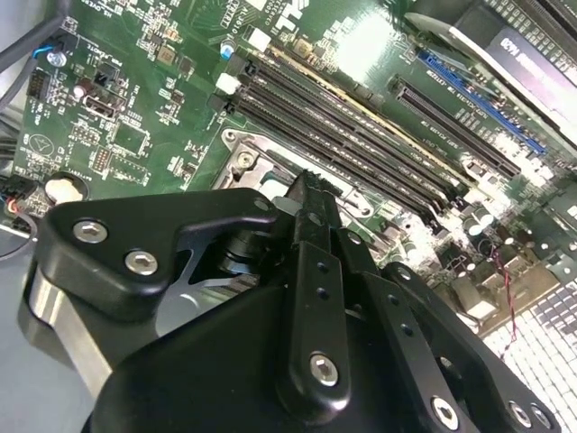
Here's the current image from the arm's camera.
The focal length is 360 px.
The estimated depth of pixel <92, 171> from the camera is 0.20 m.
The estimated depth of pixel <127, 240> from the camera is 0.07 m.
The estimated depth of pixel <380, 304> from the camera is 0.09 m.
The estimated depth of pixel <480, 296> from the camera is 0.24 m.
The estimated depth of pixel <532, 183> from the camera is 0.21 m.
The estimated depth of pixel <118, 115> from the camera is 0.18 m.
